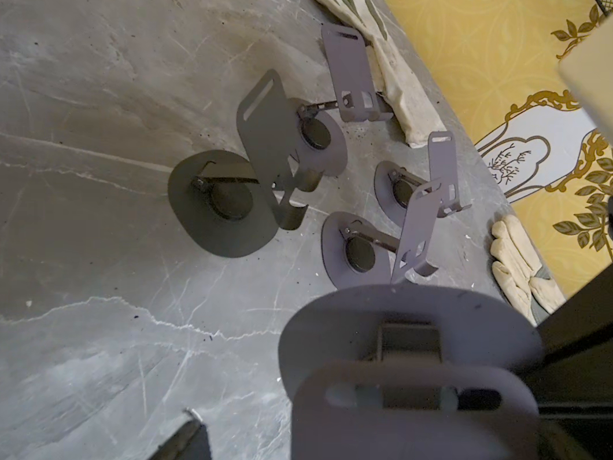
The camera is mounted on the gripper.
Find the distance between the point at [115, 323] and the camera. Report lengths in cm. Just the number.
23.7
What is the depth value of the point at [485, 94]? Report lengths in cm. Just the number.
62.9
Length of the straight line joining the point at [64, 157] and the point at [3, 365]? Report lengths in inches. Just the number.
4.5
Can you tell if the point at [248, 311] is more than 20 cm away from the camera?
Yes
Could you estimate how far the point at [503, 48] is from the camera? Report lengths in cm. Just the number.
58.9
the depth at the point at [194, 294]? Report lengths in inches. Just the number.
10.5
